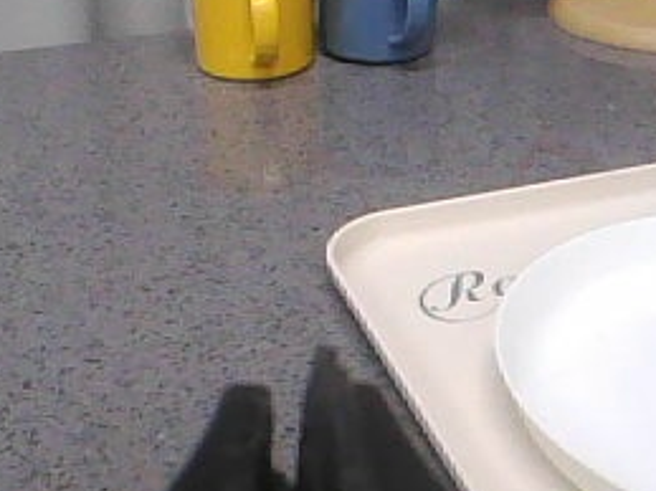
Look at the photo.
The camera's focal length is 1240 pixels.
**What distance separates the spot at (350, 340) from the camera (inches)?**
17.7 inches

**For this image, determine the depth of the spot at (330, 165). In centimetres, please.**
58.3 centimetres

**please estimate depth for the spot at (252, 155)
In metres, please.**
0.594 metres

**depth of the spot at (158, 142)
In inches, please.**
24.2 inches

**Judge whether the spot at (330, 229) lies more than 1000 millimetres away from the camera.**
no

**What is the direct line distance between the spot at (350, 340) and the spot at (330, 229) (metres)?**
0.088 metres

